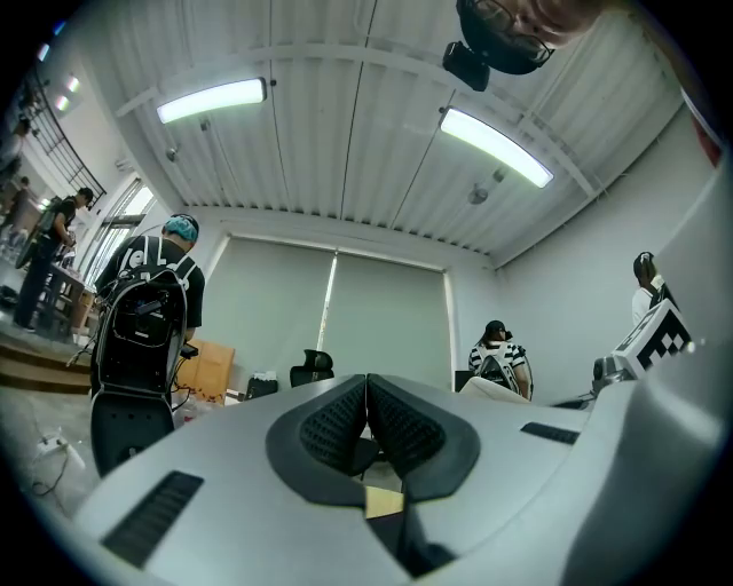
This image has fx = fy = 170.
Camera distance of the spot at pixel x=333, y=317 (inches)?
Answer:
93.5 inches.
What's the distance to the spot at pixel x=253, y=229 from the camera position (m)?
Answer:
2.451 meters.
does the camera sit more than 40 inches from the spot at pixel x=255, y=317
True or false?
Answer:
True.
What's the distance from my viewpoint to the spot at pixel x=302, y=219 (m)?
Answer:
2.537 meters.
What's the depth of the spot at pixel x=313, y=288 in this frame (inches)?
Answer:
97.3 inches.
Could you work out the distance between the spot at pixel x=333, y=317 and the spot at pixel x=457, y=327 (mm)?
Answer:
1851 millimeters.
